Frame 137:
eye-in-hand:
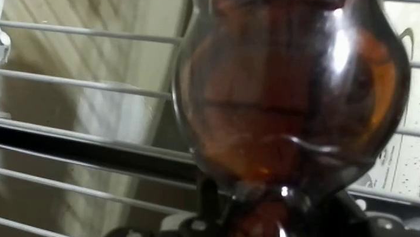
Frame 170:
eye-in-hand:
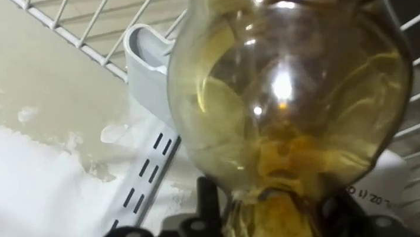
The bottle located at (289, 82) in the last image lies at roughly thirteen centimetres from the camera.
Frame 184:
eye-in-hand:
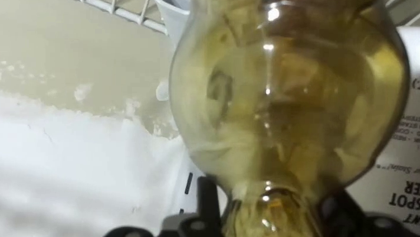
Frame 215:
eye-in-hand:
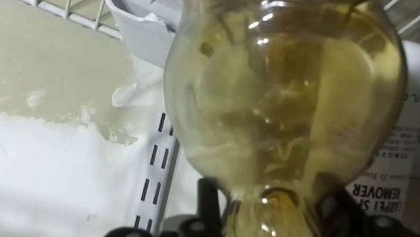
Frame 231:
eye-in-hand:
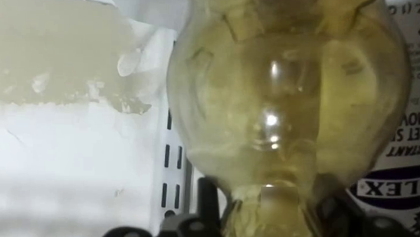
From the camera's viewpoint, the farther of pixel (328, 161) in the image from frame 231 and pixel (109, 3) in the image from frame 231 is pixel (109, 3) in the image from frame 231.
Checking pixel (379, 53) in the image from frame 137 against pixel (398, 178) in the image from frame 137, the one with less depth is pixel (379, 53) in the image from frame 137.
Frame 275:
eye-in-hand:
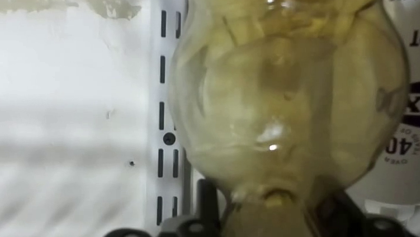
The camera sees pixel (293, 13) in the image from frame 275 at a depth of fourteen centimetres.
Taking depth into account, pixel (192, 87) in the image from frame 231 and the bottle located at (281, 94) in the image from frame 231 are three centimetres apart.
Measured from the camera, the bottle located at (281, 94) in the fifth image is thirteen centimetres away.
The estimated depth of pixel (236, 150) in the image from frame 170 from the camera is fourteen centimetres.
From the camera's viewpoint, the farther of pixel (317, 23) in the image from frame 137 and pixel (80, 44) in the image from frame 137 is pixel (80, 44) in the image from frame 137.
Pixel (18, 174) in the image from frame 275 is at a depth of twenty-eight centimetres.
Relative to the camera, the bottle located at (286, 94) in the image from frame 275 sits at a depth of thirteen centimetres.
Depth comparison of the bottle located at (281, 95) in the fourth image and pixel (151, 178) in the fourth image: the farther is pixel (151, 178) in the fourth image.
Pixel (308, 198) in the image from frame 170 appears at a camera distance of fourteen centimetres.
